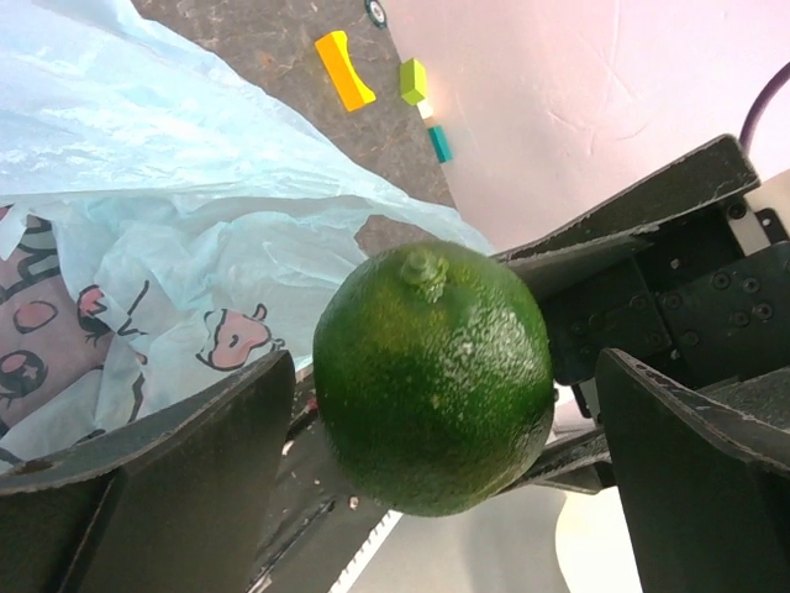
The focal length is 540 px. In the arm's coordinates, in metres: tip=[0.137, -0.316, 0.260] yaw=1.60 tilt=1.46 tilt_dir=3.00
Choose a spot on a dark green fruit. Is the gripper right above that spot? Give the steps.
Dark green fruit: pixel (430, 340)
Going straight down, the gripper lands at: (444, 364)
Gap right in the picture ≈ -0.034 m
Gap up in the picture ≈ -0.010 m, ignoring height (the point only appears above the landing spot because of the viewpoint)
Picture right, in the arm's axes = (cos(yaw), sin(yaw)) = (cos(1.60), sin(1.60)) = (-0.029, 1.000)
Picture up, in the arm's axes = (-sin(yaw), cos(yaw)) = (-1.000, -0.029)
Move = gap right * picture right + gap up * picture up = -0.034 * (-0.029, 1.000) + (-0.010) * (-1.000, -0.029) = (0.011, -0.034) m
Target = tip + move = (0.137, -0.316) + (0.011, -0.034) = (0.148, -0.350) m
Distance to move = sqrt(0.011^2 + (-0.034)^2) = 0.036 m
Lined up (within 0.02 m)? 0.036 >= 0.02, so no
